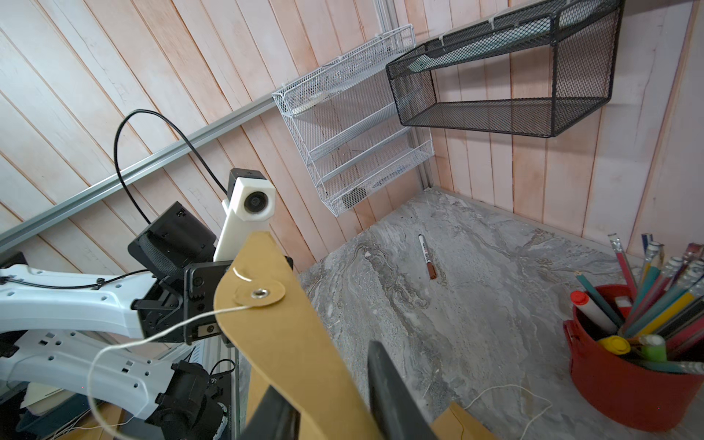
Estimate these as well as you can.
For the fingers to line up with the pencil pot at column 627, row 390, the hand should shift 298 millimetres right.
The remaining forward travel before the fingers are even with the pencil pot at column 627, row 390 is 93 millimetres.
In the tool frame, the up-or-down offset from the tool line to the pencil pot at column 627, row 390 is 175 millimetres down.
